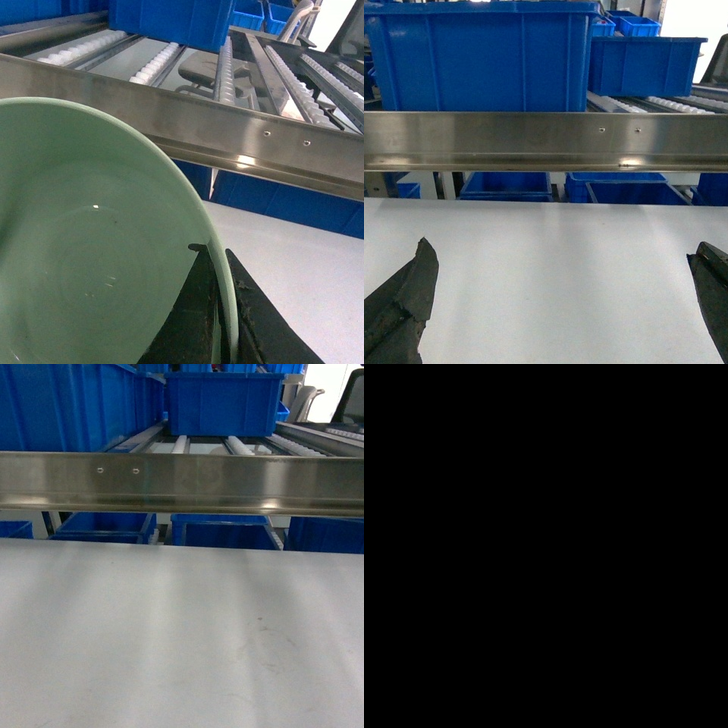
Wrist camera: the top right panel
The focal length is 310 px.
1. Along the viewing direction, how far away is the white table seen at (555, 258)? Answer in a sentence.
The white table seen at (555, 258) appears at a camera distance of 46 cm.
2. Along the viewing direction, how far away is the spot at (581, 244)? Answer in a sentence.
The spot at (581, 244) appears at a camera distance of 49 cm.
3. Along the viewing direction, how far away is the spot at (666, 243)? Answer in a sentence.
The spot at (666, 243) appears at a camera distance of 50 cm.
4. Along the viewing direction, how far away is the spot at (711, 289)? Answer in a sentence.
The spot at (711, 289) appears at a camera distance of 9 cm.
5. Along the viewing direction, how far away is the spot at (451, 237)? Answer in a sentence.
The spot at (451, 237) appears at a camera distance of 50 cm.
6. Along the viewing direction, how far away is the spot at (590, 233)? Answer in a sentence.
The spot at (590, 233) appears at a camera distance of 51 cm.
